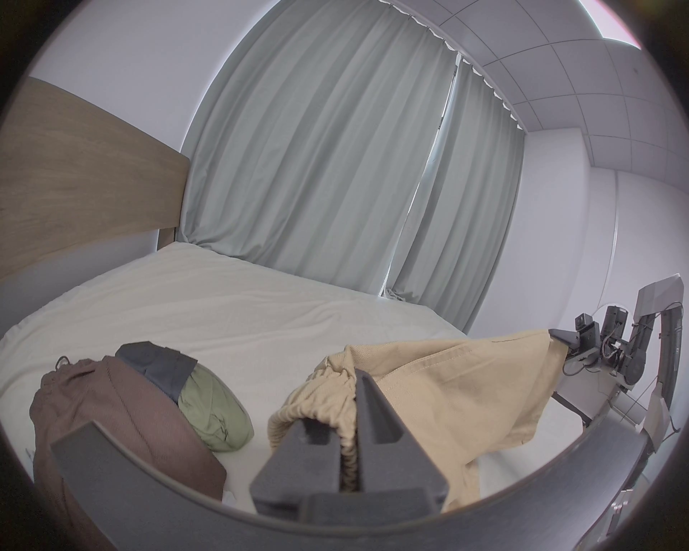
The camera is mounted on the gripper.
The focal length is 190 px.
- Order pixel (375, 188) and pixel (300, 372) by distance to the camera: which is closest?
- Pixel (300, 372), by the look of it.
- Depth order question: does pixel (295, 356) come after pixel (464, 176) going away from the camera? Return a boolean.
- false
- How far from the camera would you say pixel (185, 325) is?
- Close to 359 mm.
